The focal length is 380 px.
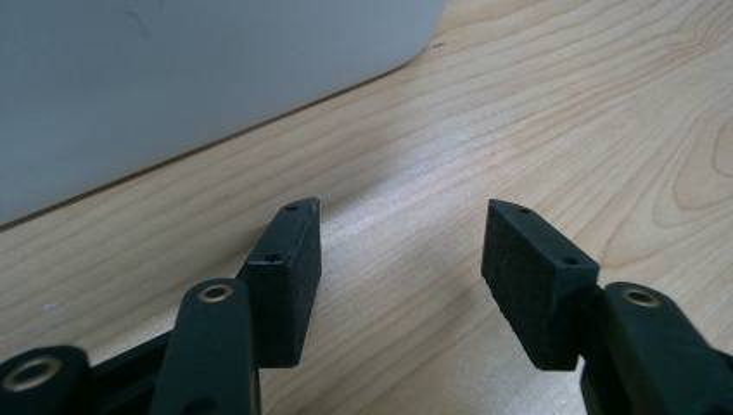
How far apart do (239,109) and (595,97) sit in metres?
0.146

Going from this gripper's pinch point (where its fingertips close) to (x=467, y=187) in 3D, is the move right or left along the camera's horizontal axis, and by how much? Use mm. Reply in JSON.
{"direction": "right", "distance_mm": 25}

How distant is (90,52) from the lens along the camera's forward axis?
0.074m

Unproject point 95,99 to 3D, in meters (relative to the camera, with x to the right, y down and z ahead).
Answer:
(-0.061, -0.024, 0.083)

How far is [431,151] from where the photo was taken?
13.5 cm

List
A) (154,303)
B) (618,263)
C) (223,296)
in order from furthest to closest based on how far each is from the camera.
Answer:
(618,263), (154,303), (223,296)

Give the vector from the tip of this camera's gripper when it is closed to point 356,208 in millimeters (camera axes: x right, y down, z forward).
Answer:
(-13, -7, 7)

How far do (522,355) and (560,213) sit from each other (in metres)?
0.052

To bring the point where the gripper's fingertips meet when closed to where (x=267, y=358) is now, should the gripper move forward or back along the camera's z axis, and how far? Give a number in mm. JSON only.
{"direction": "back", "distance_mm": 41}

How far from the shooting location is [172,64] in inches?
3.43

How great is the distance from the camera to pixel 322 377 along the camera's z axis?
9.6cm

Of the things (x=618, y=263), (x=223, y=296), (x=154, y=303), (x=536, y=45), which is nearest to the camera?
(x=223, y=296)

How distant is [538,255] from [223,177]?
93 mm

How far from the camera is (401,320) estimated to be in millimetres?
106

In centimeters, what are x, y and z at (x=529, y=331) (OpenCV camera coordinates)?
(3.3, 2.5, 7.6)

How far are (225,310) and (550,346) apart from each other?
6.0 centimetres

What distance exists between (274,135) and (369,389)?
0.279 feet

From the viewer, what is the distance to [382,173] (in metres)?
0.127

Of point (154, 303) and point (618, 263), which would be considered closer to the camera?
point (154, 303)

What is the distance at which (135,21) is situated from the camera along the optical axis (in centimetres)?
7.4

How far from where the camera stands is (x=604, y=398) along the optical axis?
6.2 centimetres

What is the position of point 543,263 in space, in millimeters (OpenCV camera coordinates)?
(34, 11, 71)

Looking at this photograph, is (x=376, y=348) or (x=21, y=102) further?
(x=376, y=348)

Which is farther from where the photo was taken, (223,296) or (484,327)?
(484,327)

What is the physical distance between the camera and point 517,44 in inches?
6.71

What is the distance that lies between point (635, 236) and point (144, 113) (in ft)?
0.517

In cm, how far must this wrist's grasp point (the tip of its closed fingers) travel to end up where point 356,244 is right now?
1.3
